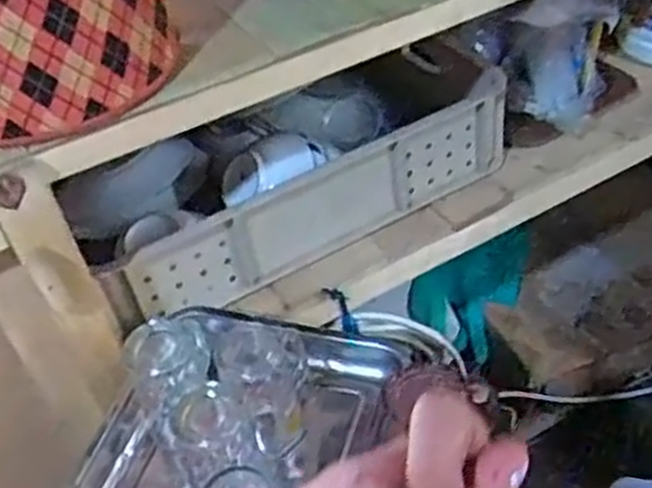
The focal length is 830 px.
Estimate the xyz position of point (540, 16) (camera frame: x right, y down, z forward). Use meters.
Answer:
(0.318, -0.338, 1.216)

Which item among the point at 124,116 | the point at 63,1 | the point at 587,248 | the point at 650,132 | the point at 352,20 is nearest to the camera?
the point at 63,1

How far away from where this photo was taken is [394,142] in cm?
102.4

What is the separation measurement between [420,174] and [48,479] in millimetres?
594

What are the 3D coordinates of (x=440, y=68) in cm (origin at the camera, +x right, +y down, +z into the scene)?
(17.1, -26.2, 122.8)

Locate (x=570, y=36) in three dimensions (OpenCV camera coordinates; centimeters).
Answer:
(37.0, -31.5, 123.7)

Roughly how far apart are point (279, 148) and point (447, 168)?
0.23 meters

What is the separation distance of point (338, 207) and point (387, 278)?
0.366ft

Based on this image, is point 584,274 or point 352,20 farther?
point 584,274

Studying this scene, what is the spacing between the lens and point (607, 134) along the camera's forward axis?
1.20m

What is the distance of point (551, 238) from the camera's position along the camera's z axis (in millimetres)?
1619

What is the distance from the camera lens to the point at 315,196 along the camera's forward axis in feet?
3.42

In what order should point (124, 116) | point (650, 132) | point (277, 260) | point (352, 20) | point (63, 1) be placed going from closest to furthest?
point (63, 1) < point (124, 116) < point (352, 20) < point (277, 260) < point (650, 132)

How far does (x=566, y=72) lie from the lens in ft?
4.10

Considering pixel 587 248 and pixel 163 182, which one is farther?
pixel 587 248

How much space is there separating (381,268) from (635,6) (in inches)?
22.85

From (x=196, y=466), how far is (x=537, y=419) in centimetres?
89.3

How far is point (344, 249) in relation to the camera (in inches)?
41.83

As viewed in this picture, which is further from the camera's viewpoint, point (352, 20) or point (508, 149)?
point (508, 149)

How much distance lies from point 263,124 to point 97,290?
385 millimetres

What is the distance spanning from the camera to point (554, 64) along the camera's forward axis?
124.1cm

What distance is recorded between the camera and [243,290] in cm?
103.5

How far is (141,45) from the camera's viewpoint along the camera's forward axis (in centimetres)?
76.8
